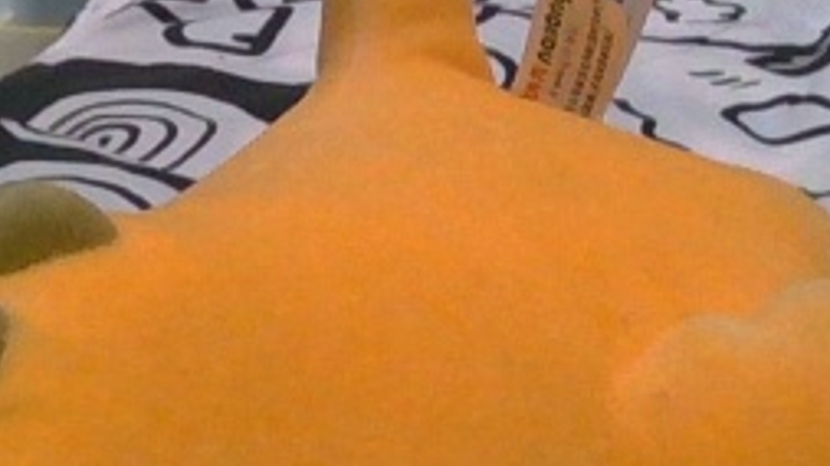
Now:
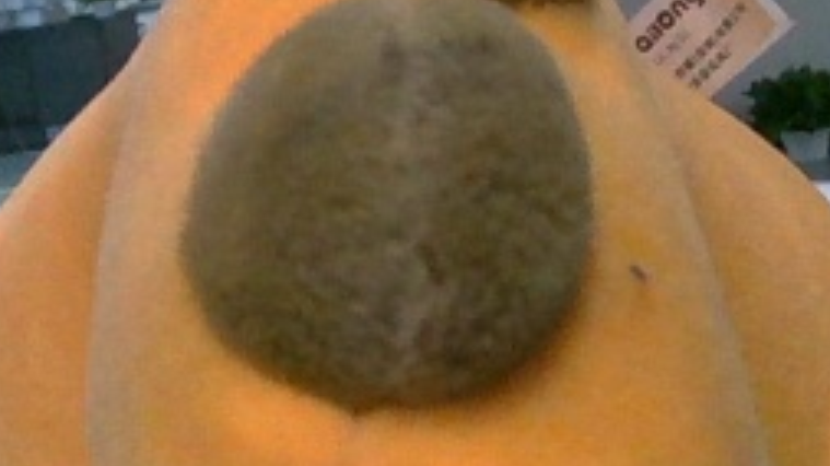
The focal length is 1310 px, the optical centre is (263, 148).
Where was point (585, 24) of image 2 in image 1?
moved
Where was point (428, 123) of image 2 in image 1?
out of view
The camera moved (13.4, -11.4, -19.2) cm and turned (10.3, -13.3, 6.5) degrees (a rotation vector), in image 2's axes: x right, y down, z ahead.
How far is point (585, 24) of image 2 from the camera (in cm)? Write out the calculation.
Same point in image 1: it moved, so can't triangulate
Depth ≈ 8.8 cm
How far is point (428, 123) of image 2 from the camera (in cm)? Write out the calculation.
Same point in image 1: out of view, so can't triangulate
Depth ≈ 6.9 cm
